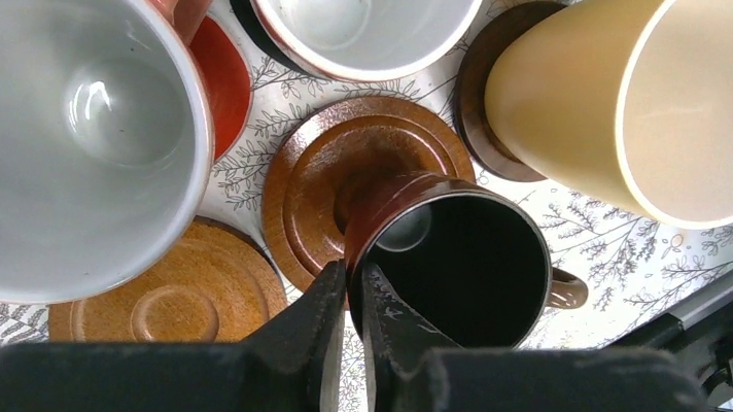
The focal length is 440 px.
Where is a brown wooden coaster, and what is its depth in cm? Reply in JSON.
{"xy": [373, 138], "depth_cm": 21.2}
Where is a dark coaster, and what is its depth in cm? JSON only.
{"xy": [505, 28], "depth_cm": 21.5}
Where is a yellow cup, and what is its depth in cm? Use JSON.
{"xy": [618, 93], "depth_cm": 12.2}
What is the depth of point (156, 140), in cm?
19.6
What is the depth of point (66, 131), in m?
0.182
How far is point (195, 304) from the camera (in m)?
0.218
